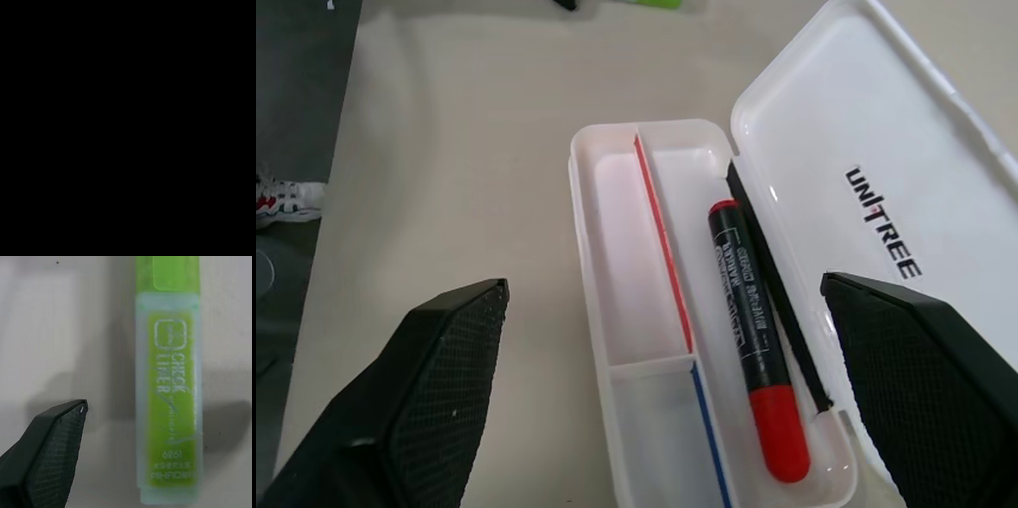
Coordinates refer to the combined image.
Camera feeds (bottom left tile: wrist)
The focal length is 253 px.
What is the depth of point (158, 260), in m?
0.081
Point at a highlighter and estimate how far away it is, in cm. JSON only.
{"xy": [167, 394], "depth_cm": 8.1}
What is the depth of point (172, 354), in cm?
8.1
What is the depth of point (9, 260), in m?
0.104
